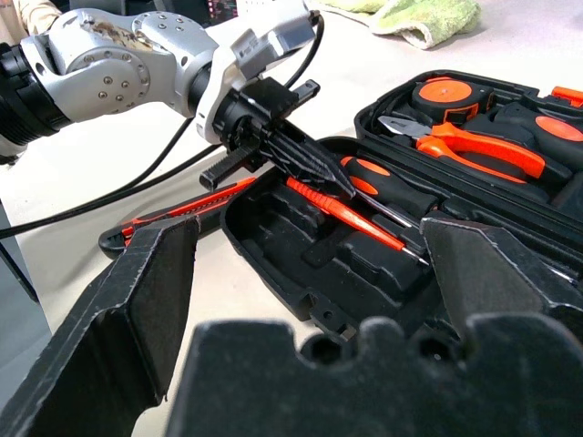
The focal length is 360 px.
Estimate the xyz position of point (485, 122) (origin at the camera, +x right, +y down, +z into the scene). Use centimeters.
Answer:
(16.1, -7.4, 29.2)

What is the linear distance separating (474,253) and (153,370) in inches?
2.74

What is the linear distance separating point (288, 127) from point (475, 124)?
159 millimetres

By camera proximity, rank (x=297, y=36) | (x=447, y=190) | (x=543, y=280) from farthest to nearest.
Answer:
(x=447, y=190)
(x=297, y=36)
(x=543, y=280)

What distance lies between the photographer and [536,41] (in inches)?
16.21

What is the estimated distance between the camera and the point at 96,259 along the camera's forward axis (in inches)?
11.09

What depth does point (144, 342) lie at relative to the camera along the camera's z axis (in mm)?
62

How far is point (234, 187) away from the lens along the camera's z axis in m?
0.29

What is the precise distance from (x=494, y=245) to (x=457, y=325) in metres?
0.03

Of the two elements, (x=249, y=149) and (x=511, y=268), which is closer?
(x=511, y=268)

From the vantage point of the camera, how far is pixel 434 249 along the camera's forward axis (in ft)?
0.32

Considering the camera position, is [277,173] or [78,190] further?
[78,190]

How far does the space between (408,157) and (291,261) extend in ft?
0.39

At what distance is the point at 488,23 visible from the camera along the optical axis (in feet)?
1.54

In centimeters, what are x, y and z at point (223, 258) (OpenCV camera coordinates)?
(-4.7, 3.2, 25.8)

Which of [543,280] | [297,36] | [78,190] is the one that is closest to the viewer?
[543,280]

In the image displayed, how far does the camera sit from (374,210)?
0.25 metres

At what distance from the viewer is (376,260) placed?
0.22m

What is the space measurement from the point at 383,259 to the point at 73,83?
8.55 inches

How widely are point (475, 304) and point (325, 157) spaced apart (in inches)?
7.01

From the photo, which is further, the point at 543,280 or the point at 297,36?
the point at 297,36

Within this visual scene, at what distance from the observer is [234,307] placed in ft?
0.74

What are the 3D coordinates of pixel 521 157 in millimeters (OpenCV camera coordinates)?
(167, -40, 256)
